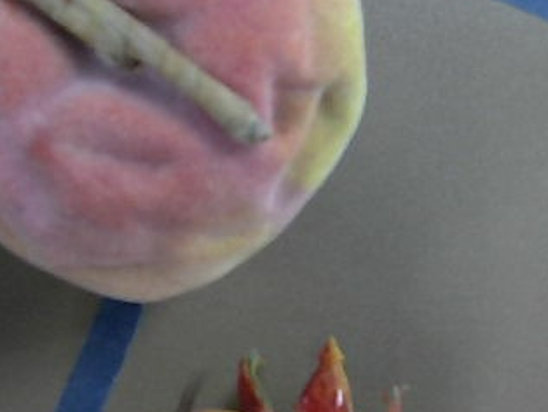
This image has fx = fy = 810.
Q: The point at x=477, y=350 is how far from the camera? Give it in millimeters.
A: 197 millimeters
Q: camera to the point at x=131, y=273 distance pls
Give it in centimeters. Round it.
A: 13 centimeters
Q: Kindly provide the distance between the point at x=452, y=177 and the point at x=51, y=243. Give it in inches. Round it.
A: 4 inches
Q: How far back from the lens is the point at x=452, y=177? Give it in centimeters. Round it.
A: 20 centimeters
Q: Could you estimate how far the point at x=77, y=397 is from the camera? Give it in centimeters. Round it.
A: 18 centimeters
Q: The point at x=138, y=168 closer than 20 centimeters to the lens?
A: Yes
